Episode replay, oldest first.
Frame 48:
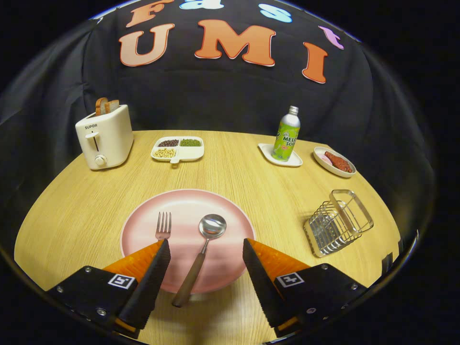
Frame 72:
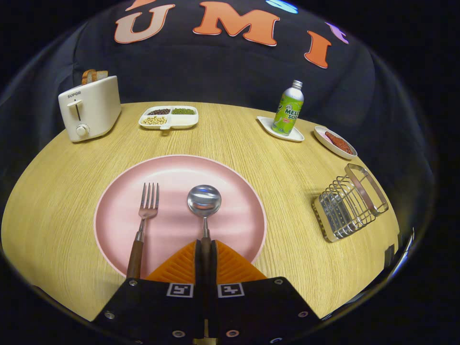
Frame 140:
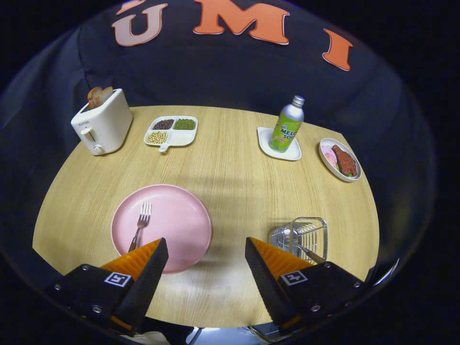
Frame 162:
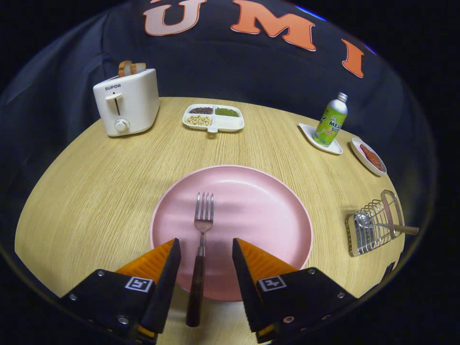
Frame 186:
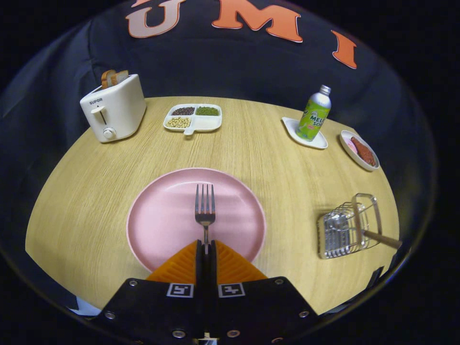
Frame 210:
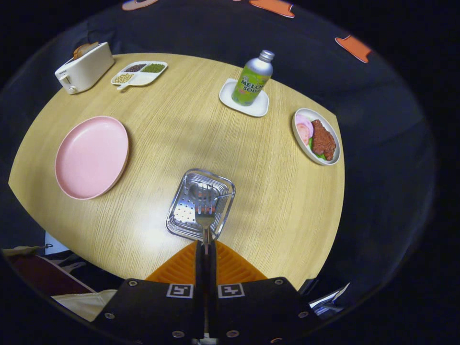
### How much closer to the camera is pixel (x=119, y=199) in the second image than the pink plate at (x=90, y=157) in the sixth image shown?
77 millimeters

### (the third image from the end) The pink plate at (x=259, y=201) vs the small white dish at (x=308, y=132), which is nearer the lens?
the pink plate

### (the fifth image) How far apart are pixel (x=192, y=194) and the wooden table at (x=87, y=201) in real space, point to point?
approximately 218 millimeters

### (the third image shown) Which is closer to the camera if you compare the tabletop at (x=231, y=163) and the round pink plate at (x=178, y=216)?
the round pink plate

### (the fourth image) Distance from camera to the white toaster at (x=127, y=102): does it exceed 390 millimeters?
no

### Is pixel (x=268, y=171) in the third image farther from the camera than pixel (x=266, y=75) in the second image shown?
no

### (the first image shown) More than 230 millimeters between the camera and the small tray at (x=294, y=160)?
yes

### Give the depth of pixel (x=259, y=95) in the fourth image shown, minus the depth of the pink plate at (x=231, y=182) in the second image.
359 millimeters

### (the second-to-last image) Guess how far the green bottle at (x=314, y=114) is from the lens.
approximately 327 millimeters

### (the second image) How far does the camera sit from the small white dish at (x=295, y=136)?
approximately 446 millimeters

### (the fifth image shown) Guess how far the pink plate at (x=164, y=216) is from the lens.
approximately 216 millimeters

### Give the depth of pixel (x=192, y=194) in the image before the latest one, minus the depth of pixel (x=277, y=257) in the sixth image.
-39 millimeters

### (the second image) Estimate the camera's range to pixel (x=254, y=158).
approximately 314 millimeters

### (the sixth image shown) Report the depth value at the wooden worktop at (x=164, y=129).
approximately 306 millimeters

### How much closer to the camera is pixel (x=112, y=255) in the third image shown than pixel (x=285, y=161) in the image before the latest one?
135 millimeters

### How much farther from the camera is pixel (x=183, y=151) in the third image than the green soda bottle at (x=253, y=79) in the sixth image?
134 millimeters

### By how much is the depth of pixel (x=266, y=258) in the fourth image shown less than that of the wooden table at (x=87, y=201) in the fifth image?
106 millimeters

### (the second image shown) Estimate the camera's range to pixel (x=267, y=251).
approximately 165 millimeters

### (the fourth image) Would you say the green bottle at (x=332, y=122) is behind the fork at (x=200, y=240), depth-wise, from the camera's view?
yes

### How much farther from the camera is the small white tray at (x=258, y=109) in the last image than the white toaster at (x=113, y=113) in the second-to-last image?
122 millimeters

